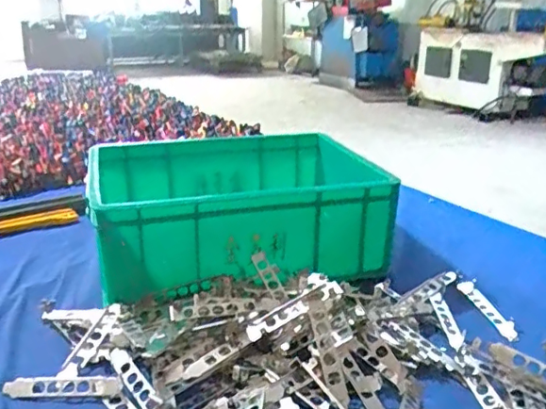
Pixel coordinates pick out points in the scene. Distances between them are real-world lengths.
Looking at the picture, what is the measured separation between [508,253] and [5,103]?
188.9 cm

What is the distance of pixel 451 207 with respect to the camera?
1.089 metres

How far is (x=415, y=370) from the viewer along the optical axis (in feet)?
1.921

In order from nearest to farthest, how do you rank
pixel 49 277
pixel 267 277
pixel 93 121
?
1. pixel 267 277
2. pixel 49 277
3. pixel 93 121

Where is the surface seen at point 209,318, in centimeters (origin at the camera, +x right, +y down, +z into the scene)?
(-7.0, 12.5, 60.9)

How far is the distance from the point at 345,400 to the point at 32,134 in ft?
4.342

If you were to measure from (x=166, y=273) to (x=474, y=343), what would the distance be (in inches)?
15.01

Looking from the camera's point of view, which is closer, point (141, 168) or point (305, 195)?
point (305, 195)

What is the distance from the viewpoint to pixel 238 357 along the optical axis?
1.914 feet

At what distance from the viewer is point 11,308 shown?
2.324 feet

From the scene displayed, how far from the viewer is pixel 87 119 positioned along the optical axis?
1.742 metres

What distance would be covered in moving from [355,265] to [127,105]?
1499mm

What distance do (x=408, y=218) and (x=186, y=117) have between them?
0.951m

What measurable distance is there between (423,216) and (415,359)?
1.544ft

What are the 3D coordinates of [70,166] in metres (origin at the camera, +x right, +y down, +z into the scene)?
(-0.454, -0.086, 1.238)

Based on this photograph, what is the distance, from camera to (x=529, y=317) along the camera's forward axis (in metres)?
0.708

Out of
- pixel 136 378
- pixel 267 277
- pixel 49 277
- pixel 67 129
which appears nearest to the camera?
pixel 136 378

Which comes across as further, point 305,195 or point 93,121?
point 93,121

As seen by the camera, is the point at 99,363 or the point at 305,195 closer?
the point at 99,363

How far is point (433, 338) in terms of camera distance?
2.125 feet

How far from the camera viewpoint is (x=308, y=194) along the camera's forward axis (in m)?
0.718

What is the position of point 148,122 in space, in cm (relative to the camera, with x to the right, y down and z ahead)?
(-38.5, -25.5, 170.8)

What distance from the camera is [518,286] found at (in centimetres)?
78.6
